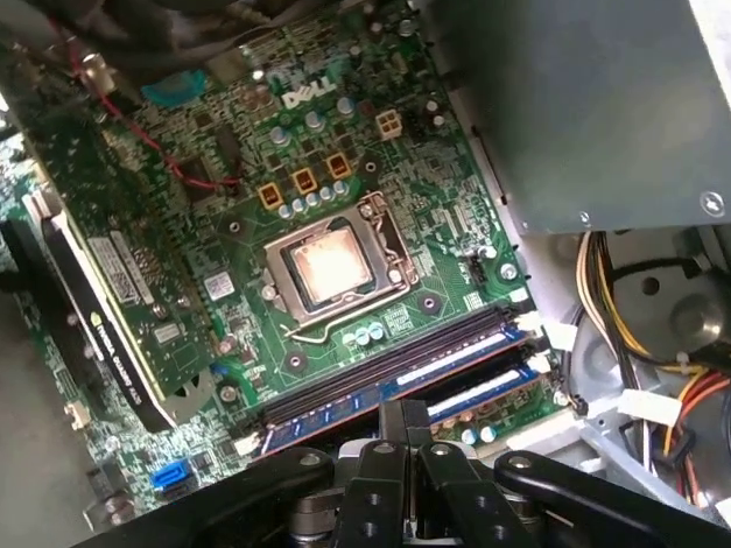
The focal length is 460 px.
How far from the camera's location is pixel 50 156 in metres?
0.166

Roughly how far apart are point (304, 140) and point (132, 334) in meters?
0.123

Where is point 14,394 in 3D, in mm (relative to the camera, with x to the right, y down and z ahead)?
(-166, 57, 215)

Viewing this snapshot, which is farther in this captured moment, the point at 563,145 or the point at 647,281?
the point at 647,281

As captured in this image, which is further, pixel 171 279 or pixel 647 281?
pixel 647 281

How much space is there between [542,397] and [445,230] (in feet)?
0.334

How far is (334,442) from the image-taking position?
221 mm

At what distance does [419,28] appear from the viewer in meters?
0.231

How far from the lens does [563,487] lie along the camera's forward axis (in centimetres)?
9.7

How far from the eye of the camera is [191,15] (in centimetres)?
15.5

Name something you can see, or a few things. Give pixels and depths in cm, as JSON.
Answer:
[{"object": "grey power supply box", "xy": [574, 97], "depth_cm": 14.3}, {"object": "bare CPU socket", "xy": [335, 266], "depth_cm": 23.0}, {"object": "graphics card", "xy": [96, 306], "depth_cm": 16.5}]

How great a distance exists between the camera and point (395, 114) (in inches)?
8.70

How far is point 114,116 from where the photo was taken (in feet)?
0.750

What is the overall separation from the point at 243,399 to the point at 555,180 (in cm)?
18.2

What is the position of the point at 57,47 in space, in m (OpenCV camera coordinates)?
(-0.126, -0.093, 0.187)

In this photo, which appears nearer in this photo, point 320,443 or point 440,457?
point 440,457

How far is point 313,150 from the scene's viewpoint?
0.761ft

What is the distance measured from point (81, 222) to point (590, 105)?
0.575ft
